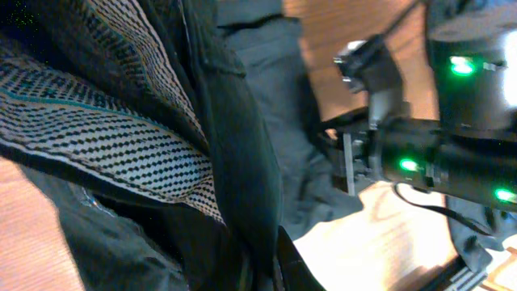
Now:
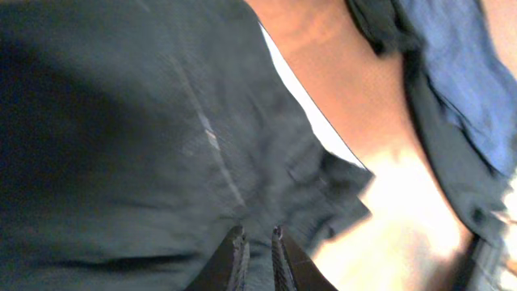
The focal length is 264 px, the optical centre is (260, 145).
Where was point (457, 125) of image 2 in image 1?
hidden
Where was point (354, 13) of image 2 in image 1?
[428, 42]
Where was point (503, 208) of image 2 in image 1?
[499, 248]
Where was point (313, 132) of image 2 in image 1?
hidden
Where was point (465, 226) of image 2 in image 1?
[454, 248]
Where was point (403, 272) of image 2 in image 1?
[385, 269]
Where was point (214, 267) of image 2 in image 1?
on the gripper
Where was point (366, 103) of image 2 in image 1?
hidden
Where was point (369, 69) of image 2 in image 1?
[422, 98]
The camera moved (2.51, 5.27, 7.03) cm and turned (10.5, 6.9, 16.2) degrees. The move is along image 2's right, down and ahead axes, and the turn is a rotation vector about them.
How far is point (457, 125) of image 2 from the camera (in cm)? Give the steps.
In image 1: hidden, so can't triangulate
Depth by eye ≈ 44.7 cm
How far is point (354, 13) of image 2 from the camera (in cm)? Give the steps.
In image 1: (428, 42)
Lens distortion: small
With the camera's turn undone = (428, 42) rotated by (-10.5, -6.9, -16.2) degrees = (354, 65)
Shift in y = 65 − 13 = 52 px
Pixels from centre = 65 − 145 = -80 px
Depth = (focal length × move down − pixels from centre × move ahead) ÷ shift = (264 × 5.27 − (-80) × 7.03) ÷ 52 = (1391.28 − (-562.4)) ÷ 52 = 1953.68 ÷ 52 = 37.6 cm
